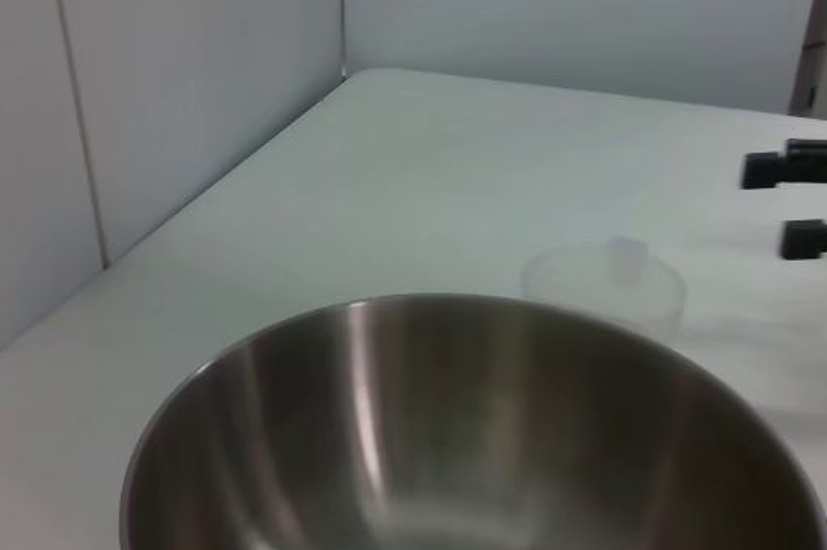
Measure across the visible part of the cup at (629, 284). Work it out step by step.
Physical size ≈ 8.9 cm
Edges: (539, 255), (684, 302)
Size in the image = √((684 - 539)² + (302 - 255)²) = 152 px
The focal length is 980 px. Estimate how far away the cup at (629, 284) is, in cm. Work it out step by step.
Distance = focal length × physical size / size in the image = 980 × 8.9 / 152 = 57.4 cm
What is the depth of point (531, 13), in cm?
84.7
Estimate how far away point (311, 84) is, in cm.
85.5
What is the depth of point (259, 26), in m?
0.745
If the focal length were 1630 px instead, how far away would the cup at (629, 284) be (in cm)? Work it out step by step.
Distance = focal length × physical size / size in the image = 1630 × 8.9 / 152 = 95.4 cm
